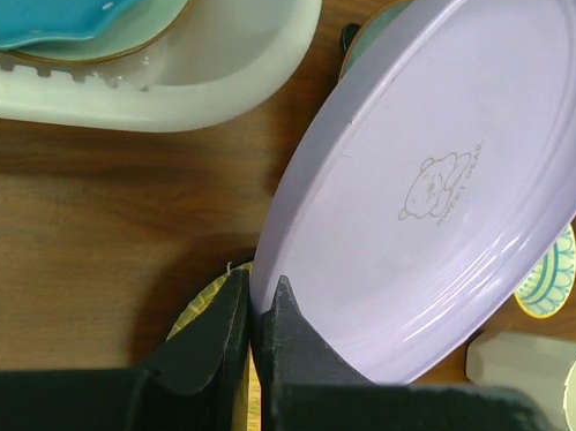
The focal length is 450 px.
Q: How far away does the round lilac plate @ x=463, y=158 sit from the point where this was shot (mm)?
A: Depth: 180 mm.
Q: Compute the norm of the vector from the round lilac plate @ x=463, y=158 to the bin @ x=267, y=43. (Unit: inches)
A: That's roughly 4.2 in.
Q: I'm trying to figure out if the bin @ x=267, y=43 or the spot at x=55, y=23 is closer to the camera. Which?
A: The bin @ x=267, y=43 is in front.
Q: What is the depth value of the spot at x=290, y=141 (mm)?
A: 380 mm.
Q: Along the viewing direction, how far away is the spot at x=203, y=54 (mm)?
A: About 301 mm.
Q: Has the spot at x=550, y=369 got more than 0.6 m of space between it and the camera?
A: No
